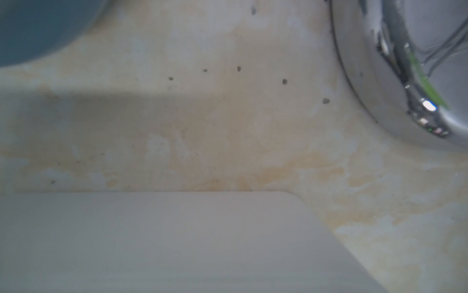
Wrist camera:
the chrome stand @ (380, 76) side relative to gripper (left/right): Right.
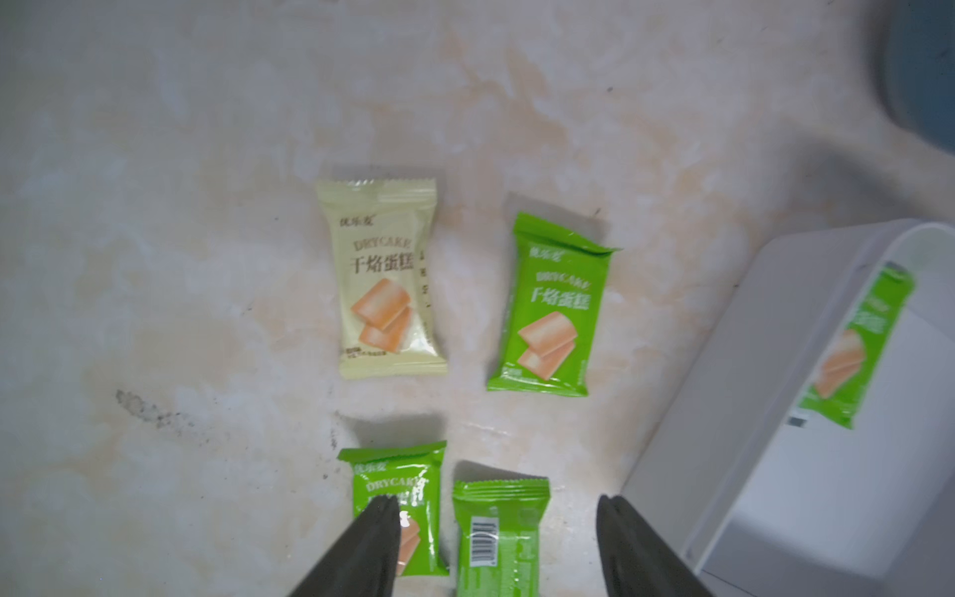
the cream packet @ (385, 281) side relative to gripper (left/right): Left.
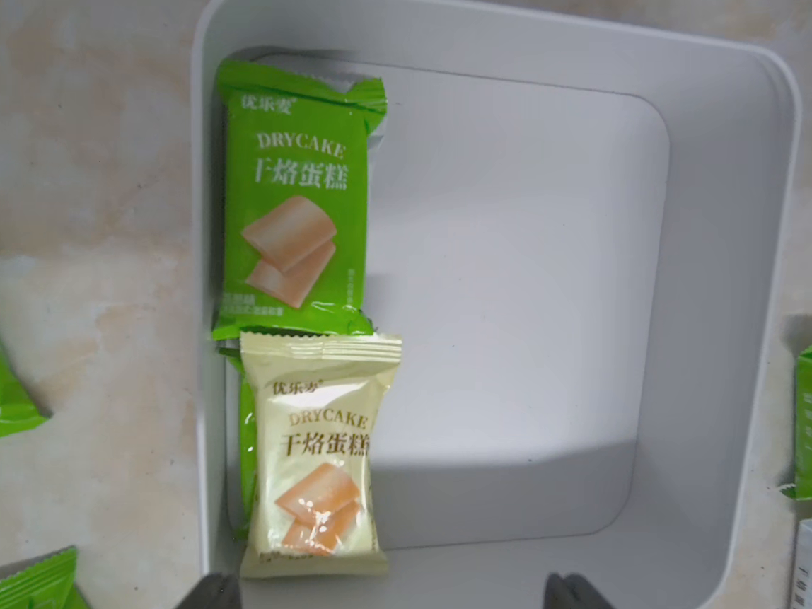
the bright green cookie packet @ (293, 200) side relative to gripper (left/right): Left.
